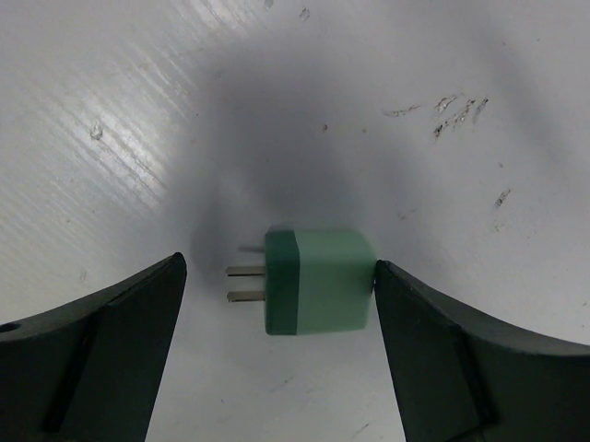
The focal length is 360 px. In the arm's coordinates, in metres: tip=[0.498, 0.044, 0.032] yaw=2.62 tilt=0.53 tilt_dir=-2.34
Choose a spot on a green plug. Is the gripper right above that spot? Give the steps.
Green plug: pixel (318, 280)
Spot straight below the gripper: (279, 266)
Error right in the picture: about 0.015 m
Error up in the picture: about -0.004 m
Picture right, in the arm's axes = (cos(yaw), sin(yaw)) = (cos(2.62), sin(2.62)) = (-0.867, 0.498)
Picture up, in the arm's axes = (-sin(yaw), cos(yaw)) = (-0.498, -0.867)
Move = error right * picture right + error up * picture up = 0.015 * (-0.867, 0.498) + (-0.004) * (-0.498, -0.867) = (-0.011, 0.011) m
New position = tip + move = (0.498, 0.044) + (-0.011, 0.011) = (0.487, 0.055) m
Distance to move = sqrt((-0.011)^2 + 0.011^2) = 0.016 m
Lined up (within 0.02 m)? 0.016 < 0.02, so yes
